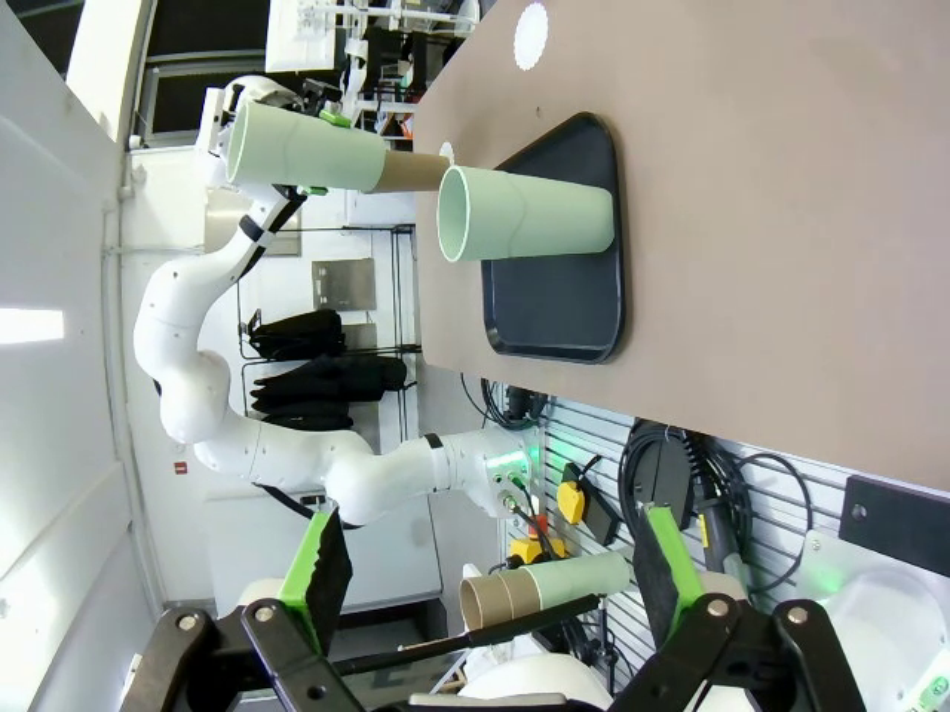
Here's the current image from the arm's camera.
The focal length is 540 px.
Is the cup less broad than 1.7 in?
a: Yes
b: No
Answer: b: No
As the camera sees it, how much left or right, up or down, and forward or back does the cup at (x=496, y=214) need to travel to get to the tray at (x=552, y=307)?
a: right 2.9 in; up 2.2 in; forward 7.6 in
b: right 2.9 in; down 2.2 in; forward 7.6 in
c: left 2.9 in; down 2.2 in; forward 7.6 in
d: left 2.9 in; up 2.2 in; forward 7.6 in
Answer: b: right 2.9 in; down 2.2 in; forward 7.6 in
